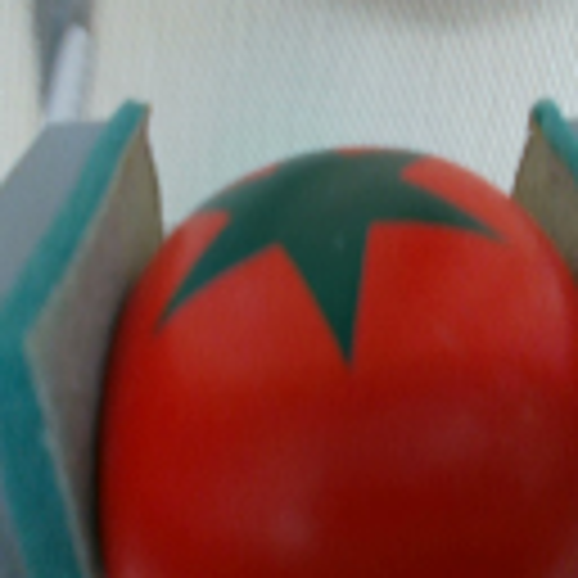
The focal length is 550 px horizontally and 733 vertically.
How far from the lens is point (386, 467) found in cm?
4.8

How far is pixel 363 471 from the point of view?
4.8cm

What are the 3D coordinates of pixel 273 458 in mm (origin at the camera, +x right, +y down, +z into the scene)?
(-1, 11, 49)

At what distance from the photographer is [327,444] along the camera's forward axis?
4.8 centimetres

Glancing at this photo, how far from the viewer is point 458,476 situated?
0.159 ft

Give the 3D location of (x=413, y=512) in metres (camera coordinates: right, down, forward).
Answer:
(0.011, 0.014, 0.048)

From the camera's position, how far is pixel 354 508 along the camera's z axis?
4.8cm

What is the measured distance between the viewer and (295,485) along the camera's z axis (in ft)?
0.16

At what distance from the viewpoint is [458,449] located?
0.05 meters

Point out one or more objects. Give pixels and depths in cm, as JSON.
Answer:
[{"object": "red tomato", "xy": [340, 431], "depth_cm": 4.8}]

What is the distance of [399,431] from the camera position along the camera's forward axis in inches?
1.90
